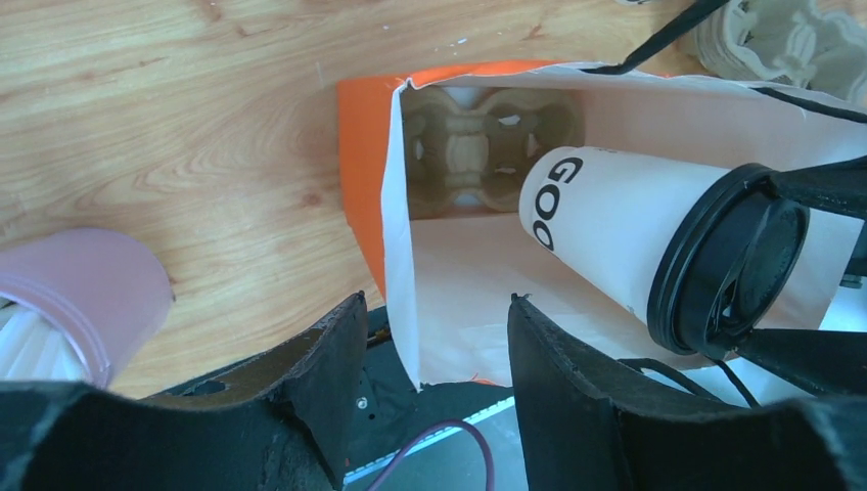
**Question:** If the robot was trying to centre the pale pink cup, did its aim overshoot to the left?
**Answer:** no

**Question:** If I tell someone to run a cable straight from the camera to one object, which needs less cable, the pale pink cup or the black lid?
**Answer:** the black lid

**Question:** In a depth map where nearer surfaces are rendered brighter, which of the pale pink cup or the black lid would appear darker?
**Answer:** the pale pink cup

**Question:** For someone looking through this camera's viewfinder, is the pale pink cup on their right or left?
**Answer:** left

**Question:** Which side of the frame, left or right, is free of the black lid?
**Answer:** left

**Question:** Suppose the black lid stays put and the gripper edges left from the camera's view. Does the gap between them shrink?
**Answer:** no

